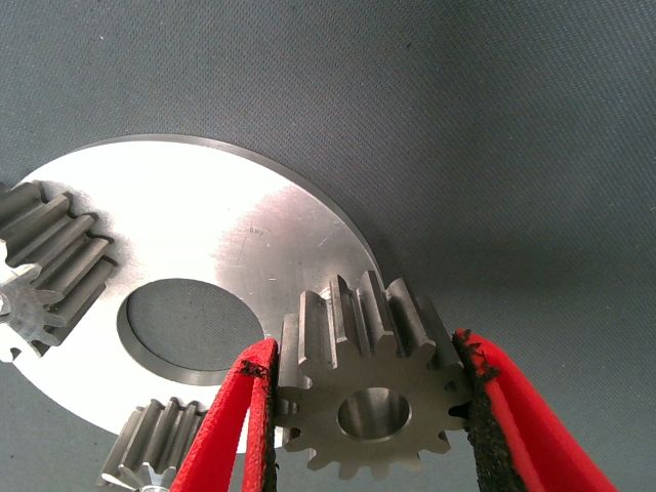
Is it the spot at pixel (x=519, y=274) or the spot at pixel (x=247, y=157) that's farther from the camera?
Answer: The spot at pixel (x=519, y=274).
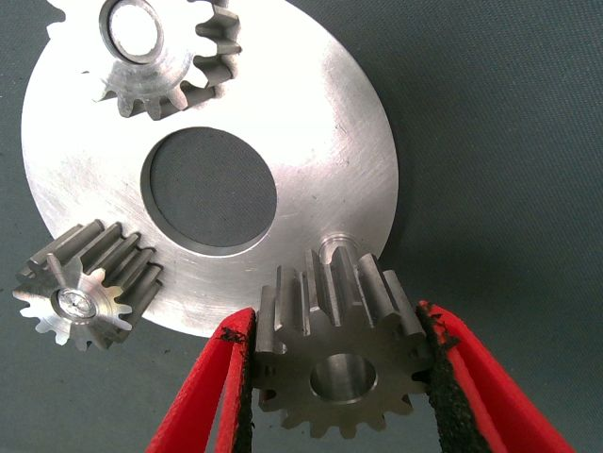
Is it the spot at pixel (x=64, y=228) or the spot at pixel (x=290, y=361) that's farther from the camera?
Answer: The spot at pixel (x=64, y=228).
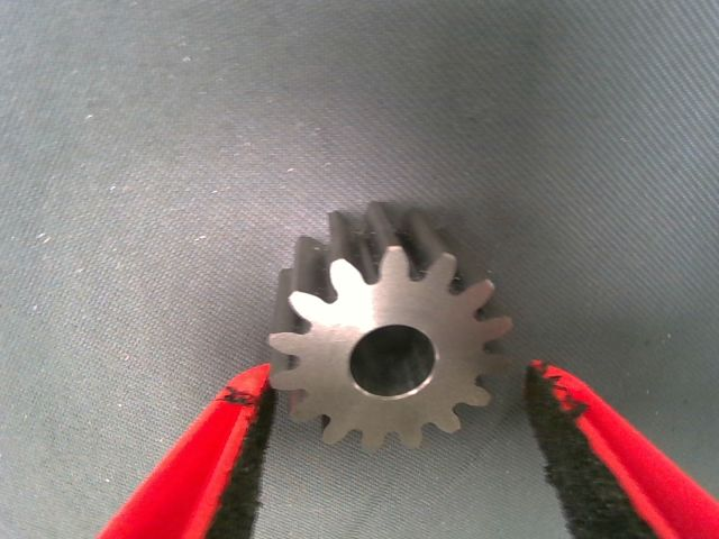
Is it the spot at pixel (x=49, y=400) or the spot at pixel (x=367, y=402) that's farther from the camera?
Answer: The spot at pixel (x=49, y=400).
